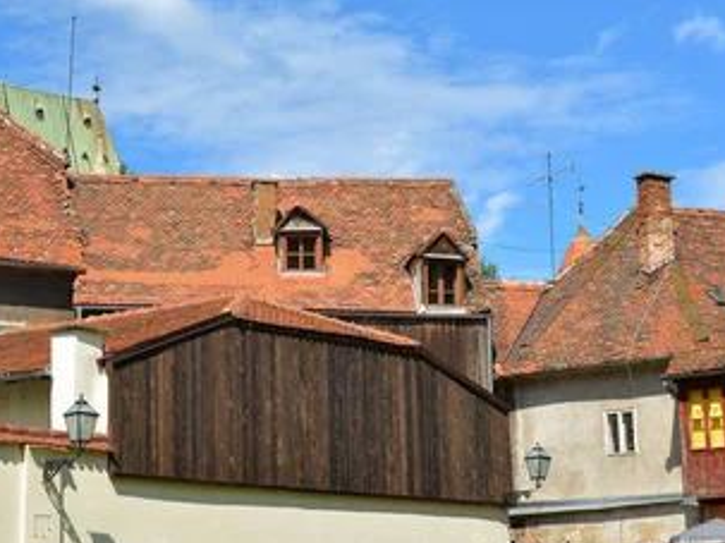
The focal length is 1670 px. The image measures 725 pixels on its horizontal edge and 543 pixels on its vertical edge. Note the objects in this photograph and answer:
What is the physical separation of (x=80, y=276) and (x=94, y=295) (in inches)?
27.2

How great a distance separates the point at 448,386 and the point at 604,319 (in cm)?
1003

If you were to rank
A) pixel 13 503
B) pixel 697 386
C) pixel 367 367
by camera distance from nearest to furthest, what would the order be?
pixel 13 503
pixel 367 367
pixel 697 386

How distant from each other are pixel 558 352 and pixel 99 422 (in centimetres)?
1787

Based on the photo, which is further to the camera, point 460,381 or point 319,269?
point 319,269

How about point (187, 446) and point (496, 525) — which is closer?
point (187, 446)

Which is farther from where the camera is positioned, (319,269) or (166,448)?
(319,269)

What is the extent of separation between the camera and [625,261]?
42.8 meters

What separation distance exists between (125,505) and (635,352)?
17.4 metres

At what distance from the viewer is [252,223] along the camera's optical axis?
41.7 meters

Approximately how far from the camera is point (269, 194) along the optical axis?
41.9 m

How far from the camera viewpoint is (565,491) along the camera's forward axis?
39.8 m

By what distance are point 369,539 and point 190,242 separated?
42.4ft

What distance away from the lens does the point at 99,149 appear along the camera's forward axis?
79557mm

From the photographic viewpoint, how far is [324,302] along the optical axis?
128ft

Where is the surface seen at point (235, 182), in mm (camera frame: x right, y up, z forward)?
(-3256, 2272, 42928)

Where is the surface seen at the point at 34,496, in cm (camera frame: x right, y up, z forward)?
(-455, -312, 2315)

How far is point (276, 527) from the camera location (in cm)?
2809

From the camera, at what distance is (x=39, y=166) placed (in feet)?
133

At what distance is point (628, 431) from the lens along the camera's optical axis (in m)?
39.5

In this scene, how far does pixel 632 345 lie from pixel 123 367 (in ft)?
54.9

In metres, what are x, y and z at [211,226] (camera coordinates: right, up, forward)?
(-3.74, 1.13, 41.48)

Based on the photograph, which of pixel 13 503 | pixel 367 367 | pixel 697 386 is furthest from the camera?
pixel 697 386
